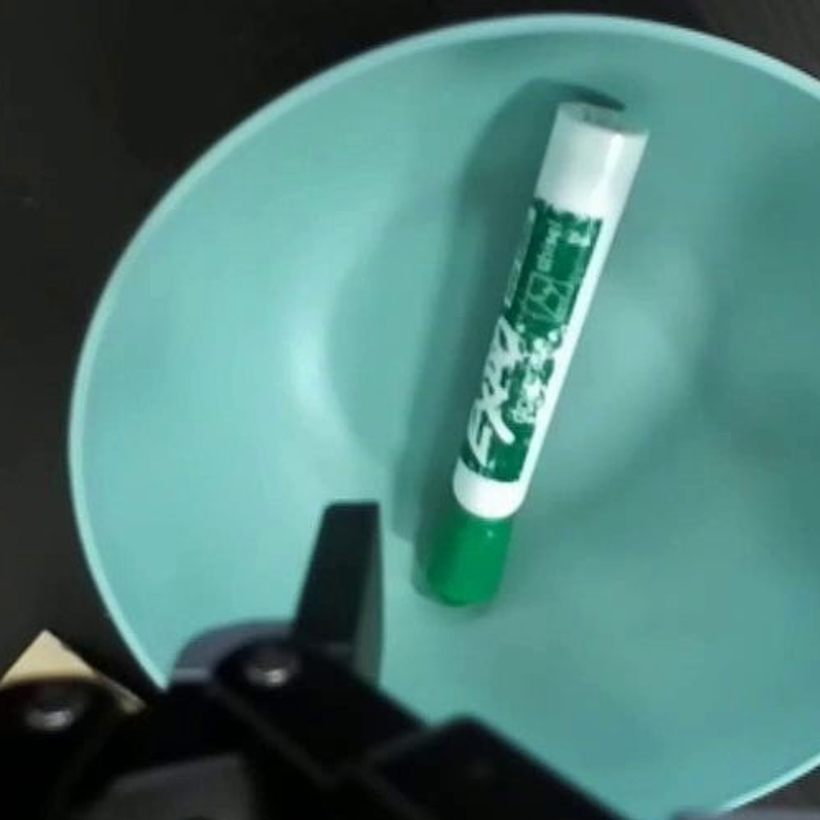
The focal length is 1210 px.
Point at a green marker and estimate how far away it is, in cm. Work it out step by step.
Location: (543, 329)
Opposite edges: (491, 343), (568, 369)
Size in pixels = sqrt((568 - 491)**2 + (369 - 343)**2) = 81 px
Actual size ~ 1.6 cm
Distance from the camera = focal length * actual size / size in pixels = 1210 * 1.6 / 81 = 23.9 cm
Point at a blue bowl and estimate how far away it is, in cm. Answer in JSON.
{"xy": [814, 345], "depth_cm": 25.5}
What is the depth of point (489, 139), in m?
0.24
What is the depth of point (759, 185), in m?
0.24
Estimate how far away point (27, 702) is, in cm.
10.5
